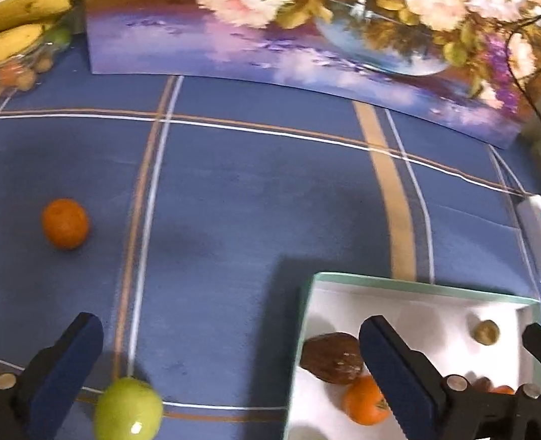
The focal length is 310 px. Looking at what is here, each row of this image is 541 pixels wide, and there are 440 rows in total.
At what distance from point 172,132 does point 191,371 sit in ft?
0.622

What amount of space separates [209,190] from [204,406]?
154 mm

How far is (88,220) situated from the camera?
198 mm

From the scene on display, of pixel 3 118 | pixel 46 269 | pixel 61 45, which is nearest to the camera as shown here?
pixel 46 269

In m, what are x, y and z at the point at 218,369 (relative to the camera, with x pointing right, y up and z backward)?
(-0.031, -0.095, -0.179)

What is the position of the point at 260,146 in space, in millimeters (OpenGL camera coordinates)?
(-8, 63, -260)

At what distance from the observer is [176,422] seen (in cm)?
15.8

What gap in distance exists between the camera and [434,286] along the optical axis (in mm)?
212

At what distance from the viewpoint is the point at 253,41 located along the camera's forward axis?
265mm

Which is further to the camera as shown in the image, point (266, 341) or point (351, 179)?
point (351, 179)

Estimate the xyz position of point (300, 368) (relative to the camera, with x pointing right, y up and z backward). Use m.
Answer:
(0.022, -0.098, -0.188)

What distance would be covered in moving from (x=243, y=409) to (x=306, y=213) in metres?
0.149

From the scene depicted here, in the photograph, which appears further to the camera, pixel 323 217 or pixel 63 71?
pixel 63 71

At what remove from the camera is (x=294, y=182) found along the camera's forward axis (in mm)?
249

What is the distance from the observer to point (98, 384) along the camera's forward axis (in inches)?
6.10

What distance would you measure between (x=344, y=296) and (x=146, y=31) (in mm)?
294

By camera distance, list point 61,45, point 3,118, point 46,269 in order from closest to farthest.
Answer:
point 46,269, point 3,118, point 61,45

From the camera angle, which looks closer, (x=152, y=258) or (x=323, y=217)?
(x=152, y=258)

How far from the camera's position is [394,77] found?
30.1cm

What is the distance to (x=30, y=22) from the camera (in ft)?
0.662

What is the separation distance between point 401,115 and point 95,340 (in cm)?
37.2

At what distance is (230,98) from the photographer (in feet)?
0.927

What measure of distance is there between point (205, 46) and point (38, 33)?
0.605 ft
